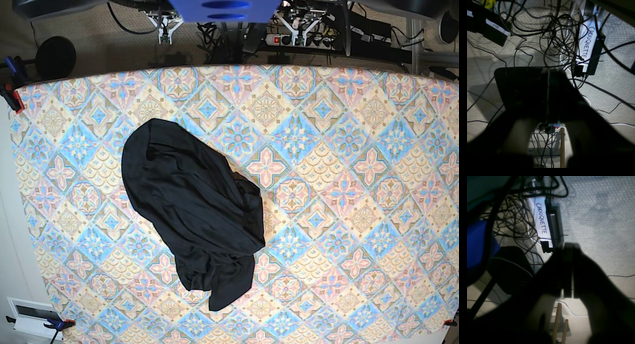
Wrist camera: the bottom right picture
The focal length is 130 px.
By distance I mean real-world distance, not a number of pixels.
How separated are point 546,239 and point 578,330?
1.193 m

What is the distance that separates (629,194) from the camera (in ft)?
1.617

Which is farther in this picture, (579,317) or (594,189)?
(579,317)

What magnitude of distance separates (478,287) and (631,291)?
1.174m

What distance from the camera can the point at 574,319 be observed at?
124.6cm

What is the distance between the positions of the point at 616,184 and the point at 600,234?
0.737 ft

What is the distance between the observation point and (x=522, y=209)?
604 mm

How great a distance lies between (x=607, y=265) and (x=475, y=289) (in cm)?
104.4

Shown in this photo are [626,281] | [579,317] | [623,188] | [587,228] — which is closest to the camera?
[623,188]

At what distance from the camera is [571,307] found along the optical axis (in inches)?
44.71

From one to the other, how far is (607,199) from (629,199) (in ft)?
0.306

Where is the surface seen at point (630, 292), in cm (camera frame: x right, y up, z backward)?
(56.9, -23.2, -84.0)

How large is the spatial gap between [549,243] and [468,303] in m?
1.076

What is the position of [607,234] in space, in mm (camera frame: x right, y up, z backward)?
(287, 128, -617)

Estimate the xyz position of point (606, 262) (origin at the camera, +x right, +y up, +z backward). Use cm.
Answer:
(32.7, -1.6, -72.2)

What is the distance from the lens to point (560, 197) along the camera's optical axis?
0.548 meters

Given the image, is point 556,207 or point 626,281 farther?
point 626,281

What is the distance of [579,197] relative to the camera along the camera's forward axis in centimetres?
53.7

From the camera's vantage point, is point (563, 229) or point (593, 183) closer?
point (593, 183)

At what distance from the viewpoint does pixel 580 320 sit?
4.072 feet

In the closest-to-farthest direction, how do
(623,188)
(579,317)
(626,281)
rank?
(623,188) < (626,281) < (579,317)

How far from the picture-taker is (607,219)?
22.43 inches

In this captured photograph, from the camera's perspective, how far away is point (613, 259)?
70.1 centimetres
